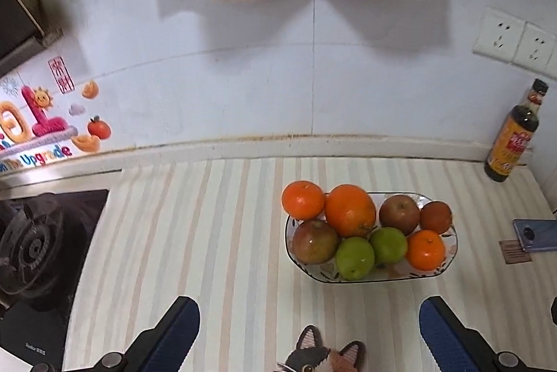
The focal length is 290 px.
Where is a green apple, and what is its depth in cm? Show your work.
Position in the image: (388, 241)
Endpoints: (384, 227), (395, 263)
Span in pixels = sqrt((395 - 384)^2 + (263 - 227)^2) = 38 px
True span ≈ 5.3 cm
Distance = focal length * true span / span in pixels = 290 * 5.3 / 38 = 40.4 cm
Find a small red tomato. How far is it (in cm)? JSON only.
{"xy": [99, 128], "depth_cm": 46.5}
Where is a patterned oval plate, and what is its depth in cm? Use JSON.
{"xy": [401, 271], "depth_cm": 41.0}
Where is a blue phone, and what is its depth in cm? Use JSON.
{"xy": [537, 234], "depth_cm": 45.1}
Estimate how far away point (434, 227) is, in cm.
41.4
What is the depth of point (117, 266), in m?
0.42
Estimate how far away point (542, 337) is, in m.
0.34
